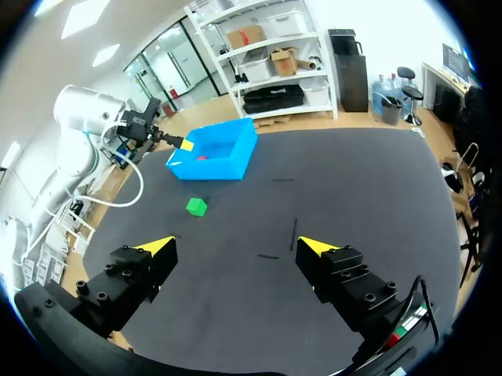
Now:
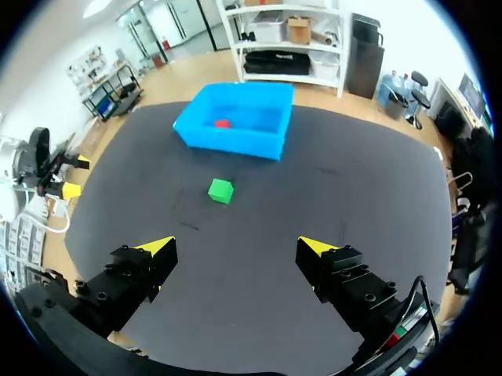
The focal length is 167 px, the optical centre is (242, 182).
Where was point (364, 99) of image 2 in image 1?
[360, 113]
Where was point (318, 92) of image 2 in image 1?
[315, 119]
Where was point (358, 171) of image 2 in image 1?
[315, 174]
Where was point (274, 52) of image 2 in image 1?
[268, 89]
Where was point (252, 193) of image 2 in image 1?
[220, 206]
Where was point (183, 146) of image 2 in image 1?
[176, 180]
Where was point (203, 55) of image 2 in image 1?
[208, 101]
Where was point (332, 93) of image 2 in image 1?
[329, 117]
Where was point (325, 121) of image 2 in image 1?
[287, 139]
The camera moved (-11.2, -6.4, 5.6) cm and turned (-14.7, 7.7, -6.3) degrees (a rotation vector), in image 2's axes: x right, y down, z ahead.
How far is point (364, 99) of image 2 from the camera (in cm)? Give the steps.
In image 1: (360, 113)
Lens distortion: too large to triangulate
Estimated depth ≈ 128.9 cm
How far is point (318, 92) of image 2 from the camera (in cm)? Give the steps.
In image 1: (315, 119)
Lens distortion: too large to triangulate
Estimated depth ≈ 142.3 cm
